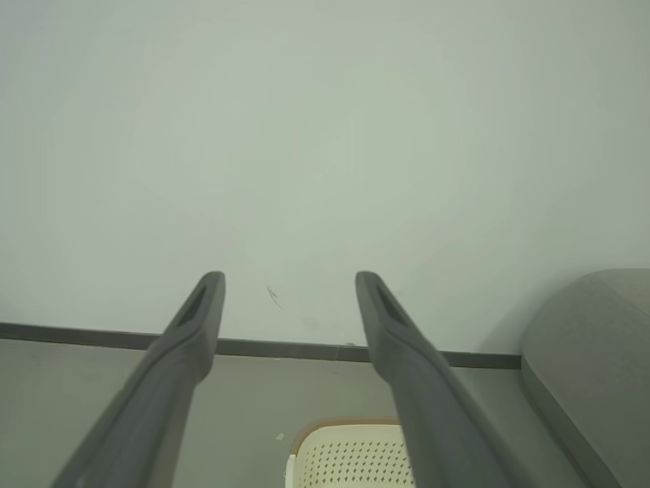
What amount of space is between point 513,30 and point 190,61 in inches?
17.71

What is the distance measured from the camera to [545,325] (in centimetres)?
66.6

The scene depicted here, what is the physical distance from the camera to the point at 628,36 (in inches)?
18.74

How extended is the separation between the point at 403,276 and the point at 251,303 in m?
0.31

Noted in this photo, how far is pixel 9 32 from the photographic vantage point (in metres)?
0.39

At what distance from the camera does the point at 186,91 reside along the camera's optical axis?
454 mm

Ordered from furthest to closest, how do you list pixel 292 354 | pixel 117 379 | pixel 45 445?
pixel 292 354
pixel 117 379
pixel 45 445

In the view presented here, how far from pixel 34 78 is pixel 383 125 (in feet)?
1.69

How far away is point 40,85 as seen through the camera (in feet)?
1.39

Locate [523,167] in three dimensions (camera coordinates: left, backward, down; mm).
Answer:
(-329, -568, -128)

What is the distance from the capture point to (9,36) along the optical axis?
387mm

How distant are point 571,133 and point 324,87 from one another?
402mm

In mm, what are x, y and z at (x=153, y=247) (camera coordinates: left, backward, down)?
(312, -579, 7)

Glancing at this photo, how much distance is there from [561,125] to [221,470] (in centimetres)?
76.8

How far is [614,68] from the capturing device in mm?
497

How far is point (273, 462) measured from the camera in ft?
1.78

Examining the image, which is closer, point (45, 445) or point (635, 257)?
point (45, 445)

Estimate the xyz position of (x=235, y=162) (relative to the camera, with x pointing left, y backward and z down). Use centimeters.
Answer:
(14.2, -51.5, -13.0)

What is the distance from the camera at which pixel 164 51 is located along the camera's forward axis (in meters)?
0.42

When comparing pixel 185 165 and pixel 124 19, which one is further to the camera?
pixel 185 165

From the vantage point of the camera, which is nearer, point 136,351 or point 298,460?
point 298,460

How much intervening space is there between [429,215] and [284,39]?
0.37m

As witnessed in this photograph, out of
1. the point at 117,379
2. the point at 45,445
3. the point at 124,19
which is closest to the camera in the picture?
the point at 124,19
